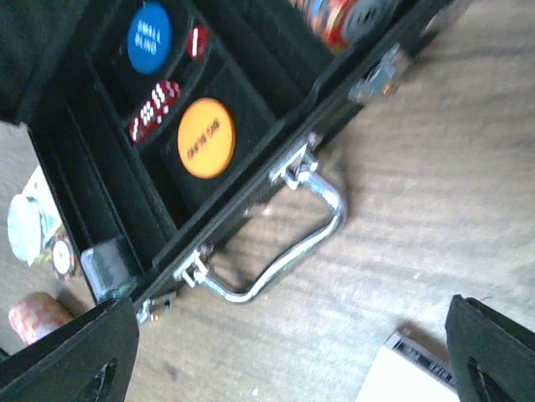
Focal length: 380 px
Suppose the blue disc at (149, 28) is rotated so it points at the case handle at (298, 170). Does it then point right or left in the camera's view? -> Right
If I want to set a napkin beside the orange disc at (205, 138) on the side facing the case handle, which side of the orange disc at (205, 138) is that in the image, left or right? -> Right
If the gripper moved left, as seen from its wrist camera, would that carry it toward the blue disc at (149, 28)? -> Yes
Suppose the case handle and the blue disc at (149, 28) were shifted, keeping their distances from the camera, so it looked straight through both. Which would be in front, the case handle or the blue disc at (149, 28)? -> The case handle
